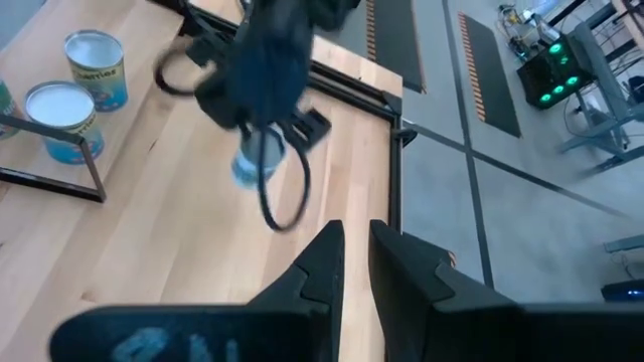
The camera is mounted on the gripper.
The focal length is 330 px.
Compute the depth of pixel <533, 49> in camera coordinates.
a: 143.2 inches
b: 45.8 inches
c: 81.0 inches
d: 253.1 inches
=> a: 143.2 inches
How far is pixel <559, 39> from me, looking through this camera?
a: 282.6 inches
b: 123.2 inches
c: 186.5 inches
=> b: 123.2 inches
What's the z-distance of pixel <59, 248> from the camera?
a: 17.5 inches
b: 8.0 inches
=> a: 17.5 inches
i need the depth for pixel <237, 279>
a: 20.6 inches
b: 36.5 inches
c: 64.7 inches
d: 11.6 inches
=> a: 20.6 inches
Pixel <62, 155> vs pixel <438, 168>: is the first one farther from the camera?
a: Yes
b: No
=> b: No
